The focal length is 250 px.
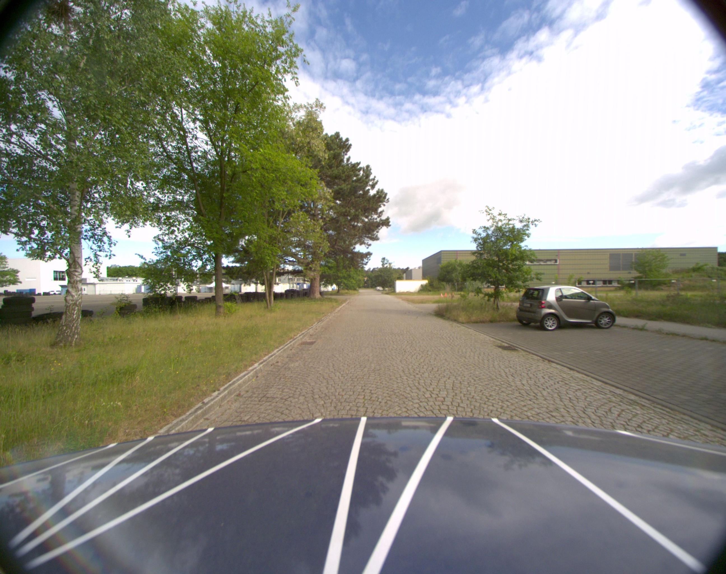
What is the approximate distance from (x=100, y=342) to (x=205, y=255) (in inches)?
160

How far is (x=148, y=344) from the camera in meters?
6.27

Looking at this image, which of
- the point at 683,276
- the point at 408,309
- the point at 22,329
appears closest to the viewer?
the point at 22,329

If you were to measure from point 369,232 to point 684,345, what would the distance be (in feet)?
72.8

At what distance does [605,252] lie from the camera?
63041 millimetres

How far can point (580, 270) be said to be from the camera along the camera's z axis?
207ft

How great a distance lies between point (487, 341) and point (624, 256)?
82.1 m

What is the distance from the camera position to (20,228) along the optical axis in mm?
5078

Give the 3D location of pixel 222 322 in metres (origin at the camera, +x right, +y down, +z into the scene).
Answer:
(-5.17, 1.20, 9.31)

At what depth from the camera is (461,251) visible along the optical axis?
6357 cm

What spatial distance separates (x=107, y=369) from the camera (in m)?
4.20

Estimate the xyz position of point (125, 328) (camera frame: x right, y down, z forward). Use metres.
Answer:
(-7.72, 1.24, 8.24)

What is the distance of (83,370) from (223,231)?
684 centimetres

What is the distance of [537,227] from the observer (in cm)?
1166

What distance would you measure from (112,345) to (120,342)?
0.78 feet

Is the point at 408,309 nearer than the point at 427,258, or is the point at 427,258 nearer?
the point at 408,309

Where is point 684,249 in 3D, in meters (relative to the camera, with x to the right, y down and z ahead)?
(78.92, -9.83, 62.75)

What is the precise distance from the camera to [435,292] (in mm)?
45022

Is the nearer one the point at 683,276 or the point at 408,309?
the point at 408,309

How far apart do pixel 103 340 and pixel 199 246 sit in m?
4.10

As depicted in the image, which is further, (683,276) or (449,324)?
(683,276)

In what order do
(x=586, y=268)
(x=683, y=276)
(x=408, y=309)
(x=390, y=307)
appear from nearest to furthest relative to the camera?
(x=408, y=309)
(x=390, y=307)
(x=683, y=276)
(x=586, y=268)

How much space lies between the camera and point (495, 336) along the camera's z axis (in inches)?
353
